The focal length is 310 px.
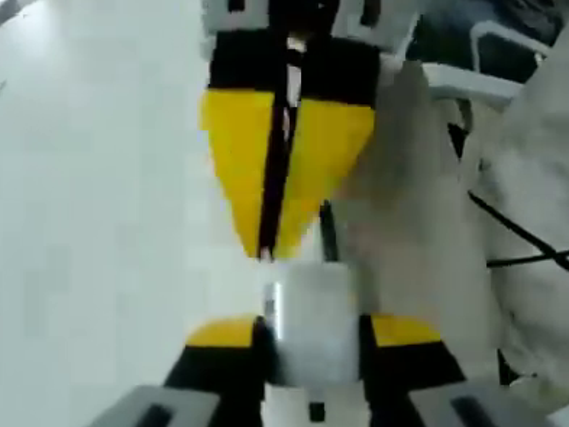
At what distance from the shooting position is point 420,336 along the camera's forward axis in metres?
0.087

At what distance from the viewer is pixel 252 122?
8.3 centimetres

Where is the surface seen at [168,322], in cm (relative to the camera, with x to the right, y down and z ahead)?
(-6.2, 5.9, 14.9)

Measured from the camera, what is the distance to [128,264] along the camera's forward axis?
0.164 meters

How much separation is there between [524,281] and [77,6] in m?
0.789

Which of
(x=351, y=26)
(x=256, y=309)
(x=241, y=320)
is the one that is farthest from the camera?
(x=256, y=309)

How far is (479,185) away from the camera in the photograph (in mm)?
327

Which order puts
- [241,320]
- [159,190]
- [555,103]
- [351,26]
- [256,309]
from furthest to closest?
1. [555,103]
2. [159,190]
3. [256,309]
4. [241,320]
5. [351,26]

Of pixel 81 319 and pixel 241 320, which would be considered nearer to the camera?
pixel 241 320

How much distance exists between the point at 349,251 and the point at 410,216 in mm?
38

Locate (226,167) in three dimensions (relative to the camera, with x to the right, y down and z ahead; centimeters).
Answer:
(-1.7, -1.3, 8.6)

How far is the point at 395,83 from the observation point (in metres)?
0.190

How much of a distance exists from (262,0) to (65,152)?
22.1 centimetres

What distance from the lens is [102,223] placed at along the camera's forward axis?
0.177 m

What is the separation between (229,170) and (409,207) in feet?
0.357

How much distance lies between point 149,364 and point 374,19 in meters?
0.189

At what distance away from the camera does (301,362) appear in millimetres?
92

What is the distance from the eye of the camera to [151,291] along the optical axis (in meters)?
0.156

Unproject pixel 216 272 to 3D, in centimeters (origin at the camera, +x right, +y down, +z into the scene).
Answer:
(-3.6, 3.2, 15.6)

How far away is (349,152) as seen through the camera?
8.5 cm

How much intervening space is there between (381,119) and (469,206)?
77 millimetres

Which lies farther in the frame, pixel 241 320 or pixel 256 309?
pixel 256 309

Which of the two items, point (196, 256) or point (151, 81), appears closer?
point (196, 256)
